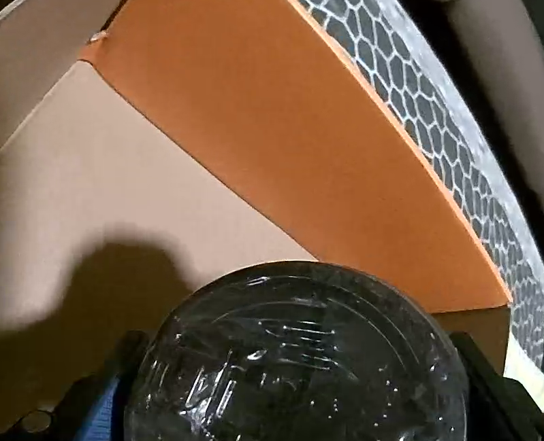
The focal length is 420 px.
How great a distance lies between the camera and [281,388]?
0.249ft

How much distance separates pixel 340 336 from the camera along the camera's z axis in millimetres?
81

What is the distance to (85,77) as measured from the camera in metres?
0.160

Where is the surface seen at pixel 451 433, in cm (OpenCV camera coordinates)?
(3.4, 4.1, 6.8)

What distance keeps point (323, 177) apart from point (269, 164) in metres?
0.023

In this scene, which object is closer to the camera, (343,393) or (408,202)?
(343,393)

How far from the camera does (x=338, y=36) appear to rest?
291mm

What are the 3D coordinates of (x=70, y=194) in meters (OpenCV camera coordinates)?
(-0.079, -0.010, 0.151)

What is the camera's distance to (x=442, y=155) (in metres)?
0.377

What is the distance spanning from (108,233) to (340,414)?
122mm

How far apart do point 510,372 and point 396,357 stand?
1.583 feet

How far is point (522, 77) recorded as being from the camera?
81.2 cm

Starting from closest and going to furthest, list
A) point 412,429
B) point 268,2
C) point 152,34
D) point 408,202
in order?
point 412,429
point 268,2
point 152,34
point 408,202

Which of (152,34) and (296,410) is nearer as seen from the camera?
(296,410)

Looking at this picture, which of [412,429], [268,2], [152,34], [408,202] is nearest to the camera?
[412,429]

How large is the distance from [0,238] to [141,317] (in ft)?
0.215

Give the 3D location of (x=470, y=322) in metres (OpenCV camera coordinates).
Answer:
(0.111, 0.058, 0.213)

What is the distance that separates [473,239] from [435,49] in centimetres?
81.2

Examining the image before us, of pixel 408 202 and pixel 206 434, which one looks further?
pixel 408 202

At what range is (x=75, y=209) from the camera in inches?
5.98

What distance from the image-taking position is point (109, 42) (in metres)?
0.148

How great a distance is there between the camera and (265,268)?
9.4cm

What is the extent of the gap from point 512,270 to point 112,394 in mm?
533
